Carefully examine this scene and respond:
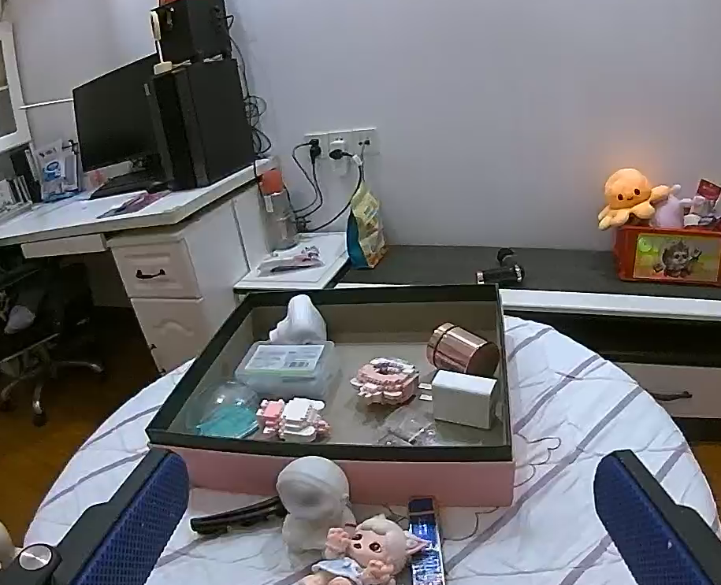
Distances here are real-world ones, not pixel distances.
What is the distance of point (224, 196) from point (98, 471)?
1112mm

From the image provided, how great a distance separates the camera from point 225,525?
1.031 ft

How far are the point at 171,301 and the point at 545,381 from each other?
3.773ft

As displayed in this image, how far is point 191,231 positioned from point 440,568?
1.151 m

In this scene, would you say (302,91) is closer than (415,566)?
No

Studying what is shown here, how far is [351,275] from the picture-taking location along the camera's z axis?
1412mm

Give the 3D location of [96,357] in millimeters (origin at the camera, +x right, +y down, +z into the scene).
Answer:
(-1209, 279, 1974)

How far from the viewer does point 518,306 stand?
113.6 centimetres

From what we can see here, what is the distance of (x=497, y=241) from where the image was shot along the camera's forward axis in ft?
4.825

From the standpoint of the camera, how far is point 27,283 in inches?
63.81

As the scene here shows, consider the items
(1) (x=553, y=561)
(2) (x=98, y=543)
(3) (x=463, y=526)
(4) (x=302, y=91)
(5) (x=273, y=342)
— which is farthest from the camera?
(4) (x=302, y=91)

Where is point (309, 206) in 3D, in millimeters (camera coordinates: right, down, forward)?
(-175, -292, 1633)

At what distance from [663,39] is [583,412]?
1.224 m

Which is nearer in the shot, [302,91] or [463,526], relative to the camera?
[463,526]

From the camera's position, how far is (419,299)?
1.658 ft

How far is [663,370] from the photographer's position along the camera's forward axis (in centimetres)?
105.2

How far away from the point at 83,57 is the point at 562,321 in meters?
2.104

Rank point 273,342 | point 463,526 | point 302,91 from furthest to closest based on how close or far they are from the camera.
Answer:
point 302,91 → point 273,342 → point 463,526

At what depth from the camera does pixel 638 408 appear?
0.358m

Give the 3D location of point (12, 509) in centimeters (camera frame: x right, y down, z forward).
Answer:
(-119.3, 70.6, 120.5)

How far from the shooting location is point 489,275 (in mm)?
1239

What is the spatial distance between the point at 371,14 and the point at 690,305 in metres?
1.199
